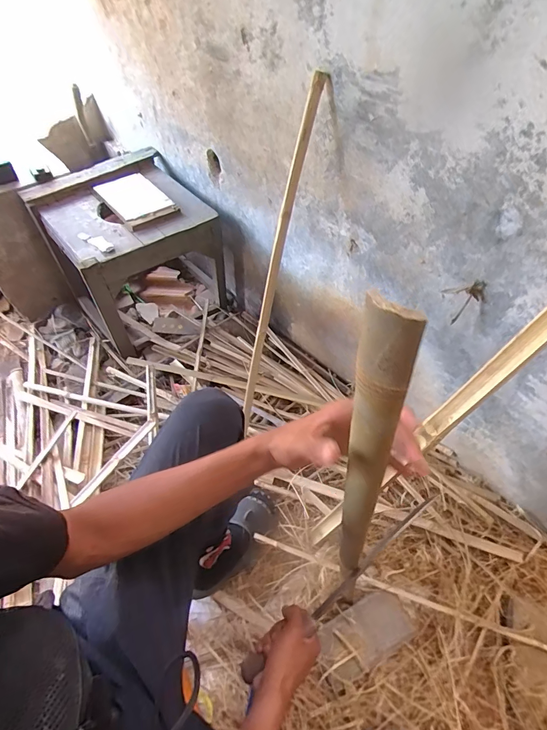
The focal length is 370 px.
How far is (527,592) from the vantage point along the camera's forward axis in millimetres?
788

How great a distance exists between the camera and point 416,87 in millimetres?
560

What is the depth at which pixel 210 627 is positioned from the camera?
79.7 cm

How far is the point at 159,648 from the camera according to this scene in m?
0.456

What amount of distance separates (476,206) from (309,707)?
37.04 inches

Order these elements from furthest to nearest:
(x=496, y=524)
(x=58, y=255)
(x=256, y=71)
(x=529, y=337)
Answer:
(x=58, y=255)
(x=496, y=524)
(x=256, y=71)
(x=529, y=337)

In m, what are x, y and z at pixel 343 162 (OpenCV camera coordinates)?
(0.138, -0.397, 0.722)

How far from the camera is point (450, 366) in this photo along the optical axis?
0.811 metres

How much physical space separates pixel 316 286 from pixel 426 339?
337 millimetres

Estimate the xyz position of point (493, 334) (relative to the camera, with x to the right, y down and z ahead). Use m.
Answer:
(0.413, -0.057, 0.689)

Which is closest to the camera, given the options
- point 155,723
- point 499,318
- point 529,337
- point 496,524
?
point 155,723

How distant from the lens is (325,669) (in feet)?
2.294

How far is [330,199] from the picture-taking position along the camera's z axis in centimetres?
80.1

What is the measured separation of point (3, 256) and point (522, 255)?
1.309 meters

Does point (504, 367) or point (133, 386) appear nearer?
point (504, 367)

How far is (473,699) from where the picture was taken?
0.681 m

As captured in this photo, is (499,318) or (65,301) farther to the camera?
(65,301)

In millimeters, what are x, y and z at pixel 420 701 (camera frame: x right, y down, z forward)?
(272, 622, 681)

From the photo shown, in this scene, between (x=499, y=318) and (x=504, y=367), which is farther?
(x=499, y=318)

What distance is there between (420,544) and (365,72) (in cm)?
95.8

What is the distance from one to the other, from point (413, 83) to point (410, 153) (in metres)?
0.094

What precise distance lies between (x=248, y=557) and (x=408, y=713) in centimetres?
40.3

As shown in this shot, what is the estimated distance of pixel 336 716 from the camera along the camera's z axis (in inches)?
26.78
